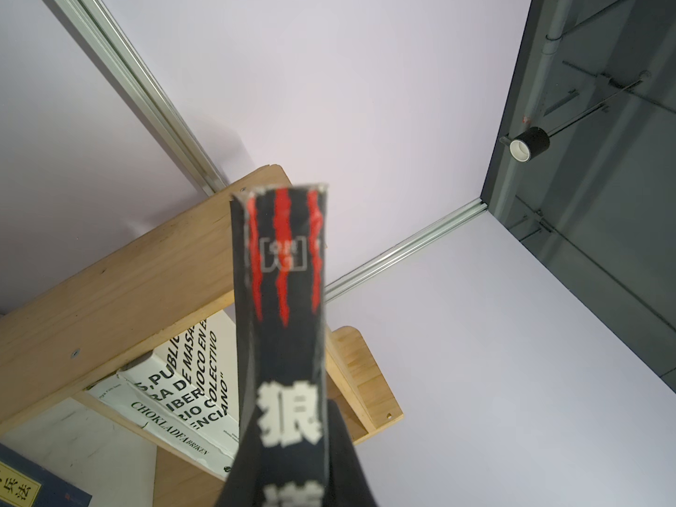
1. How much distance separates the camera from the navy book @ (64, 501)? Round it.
The navy book @ (64, 501) sits about 39 centimeters away.
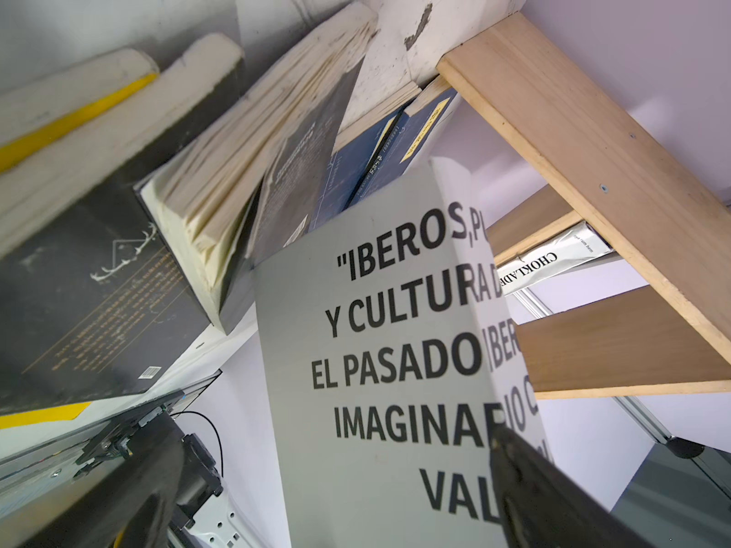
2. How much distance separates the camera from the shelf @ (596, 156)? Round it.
The shelf @ (596, 156) sits about 35 centimeters away.
